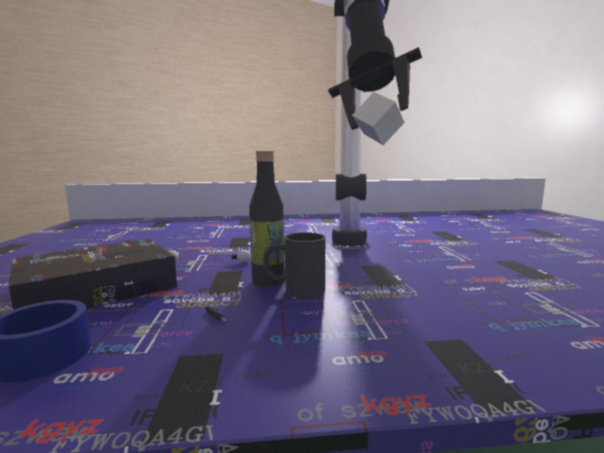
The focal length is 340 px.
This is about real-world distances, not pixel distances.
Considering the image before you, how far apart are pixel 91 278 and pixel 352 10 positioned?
527 mm

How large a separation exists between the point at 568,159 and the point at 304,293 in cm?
235.1

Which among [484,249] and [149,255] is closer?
[149,255]

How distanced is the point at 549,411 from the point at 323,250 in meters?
0.327

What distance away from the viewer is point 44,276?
0.480m

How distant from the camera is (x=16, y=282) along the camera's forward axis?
17.94 inches

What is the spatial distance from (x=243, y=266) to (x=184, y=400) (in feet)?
1.282

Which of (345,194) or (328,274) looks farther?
(345,194)

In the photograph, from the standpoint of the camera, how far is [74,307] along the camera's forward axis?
408mm

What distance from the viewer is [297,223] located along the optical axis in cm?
114.6

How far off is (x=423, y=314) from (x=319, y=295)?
0.159m

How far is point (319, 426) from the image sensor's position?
0.928 ft

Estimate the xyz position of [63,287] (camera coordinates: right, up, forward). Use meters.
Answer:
(-0.342, -0.087, 0.483)

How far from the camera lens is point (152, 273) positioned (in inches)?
21.96

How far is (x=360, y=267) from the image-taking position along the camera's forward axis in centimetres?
68.5

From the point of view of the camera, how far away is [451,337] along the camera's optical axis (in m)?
0.420

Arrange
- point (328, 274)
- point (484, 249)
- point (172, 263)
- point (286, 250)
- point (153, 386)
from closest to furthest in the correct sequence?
point (153, 386) < point (286, 250) < point (172, 263) < point (328, 274) < point (484, 249)

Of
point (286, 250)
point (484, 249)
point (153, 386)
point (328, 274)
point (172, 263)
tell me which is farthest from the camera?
point (484, 249)

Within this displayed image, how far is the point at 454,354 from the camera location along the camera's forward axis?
15.11 inches

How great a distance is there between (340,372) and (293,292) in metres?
0.200

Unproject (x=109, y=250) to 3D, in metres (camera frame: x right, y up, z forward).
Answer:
(-0.348, -0.044, 0.610)

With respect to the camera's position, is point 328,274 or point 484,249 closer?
point 328,274

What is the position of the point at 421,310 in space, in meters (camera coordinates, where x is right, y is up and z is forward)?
(0.174, -0.123, 0.492)
